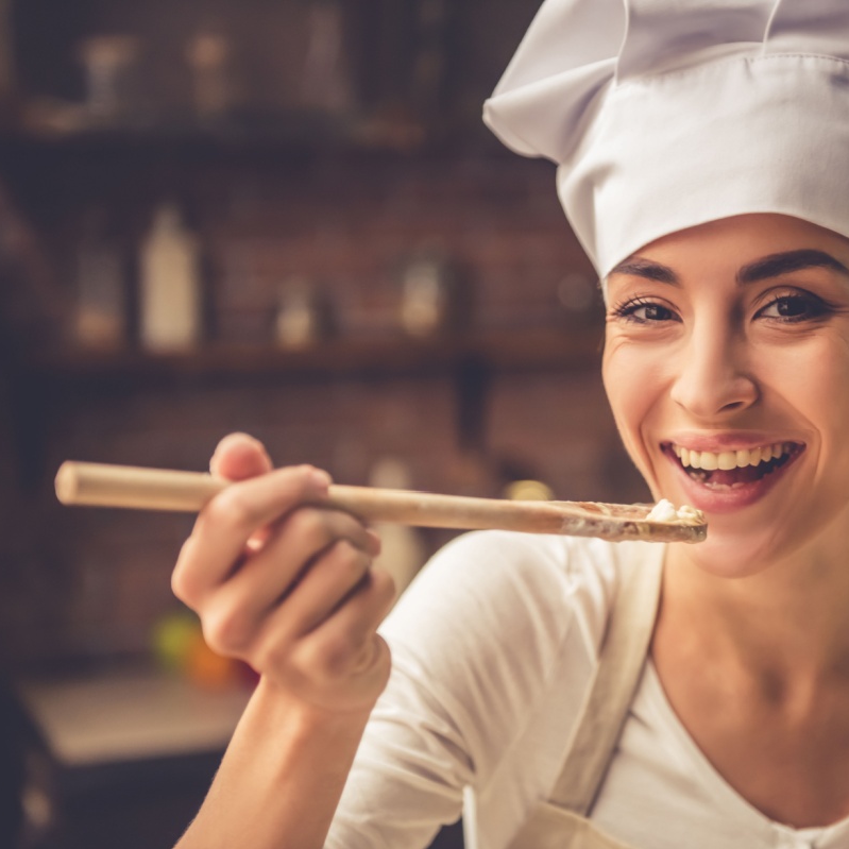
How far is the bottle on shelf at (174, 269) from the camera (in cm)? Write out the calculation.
Edges: (170, 202), (170, 352)
Real span ≈ 37.3 cm
Apparent span = 352 - 202 = 150 px
Focal length ≈ 1270 px
Depth = focal length · real span / apparent span = 1270 · 37.3 / 150 = 315.8 cm
